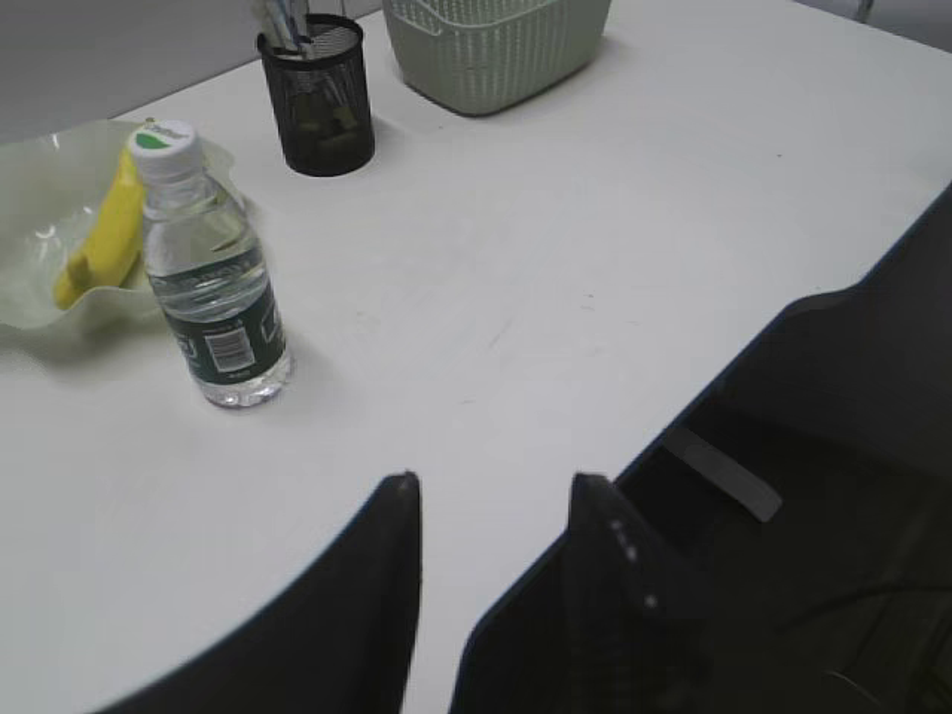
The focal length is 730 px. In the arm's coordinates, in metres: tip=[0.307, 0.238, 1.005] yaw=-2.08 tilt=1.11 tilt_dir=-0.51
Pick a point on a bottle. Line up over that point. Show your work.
Bottle: pixel (203, 259)
Where the gripper would land: below the picture
Error right in the picture ≈ -0.140 m
Error up in the picture ≈ 0.213 m
Picture right, in the arm's axes = (cos(yaw), sin(yaw)) = (cos(-2.08), sin(-2.08)) = (-0.487, -0.873)
Picture up, in the arm's axes = (-sin(yaw), cos(yaw)) = (0.873, -0.487)
Move = error right × picture right + error up × picture up = -0.140 × (-0.487, -0.873) + 0.213 × (0.873, -0.487) = (0.254, 0.018) m
Target = tip + move = (0.307, 0.238) + (0.254, 0.018) = (0.561, 0.256) m
Length of the move = √(0.254² + 0.018²) = 0.255 m
Lined up before moving (within 0.02 m)? 0.255 ≥ 0.02, so no
